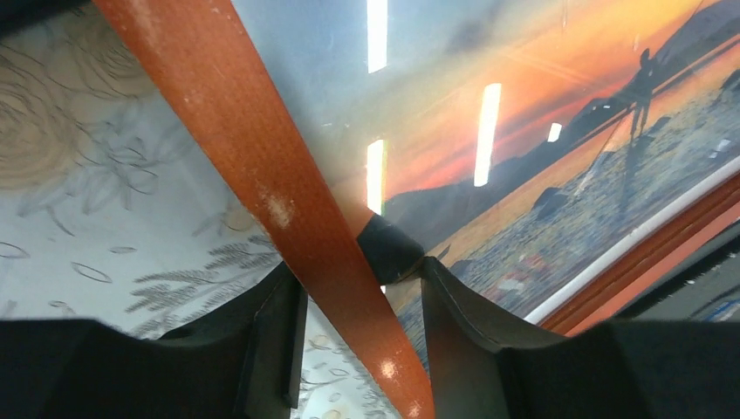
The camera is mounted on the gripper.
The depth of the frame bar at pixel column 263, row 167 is 10.2 centimetres.
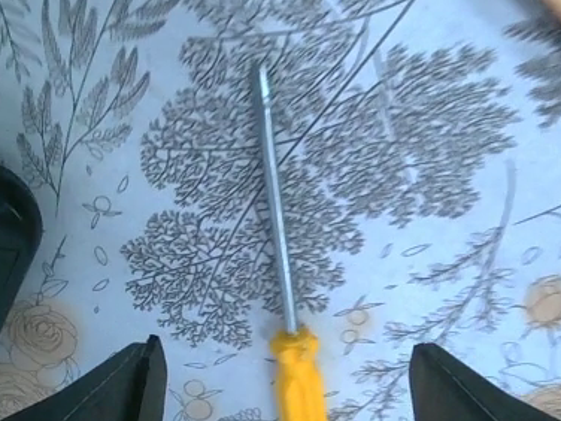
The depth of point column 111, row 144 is 21.0 centimetres.
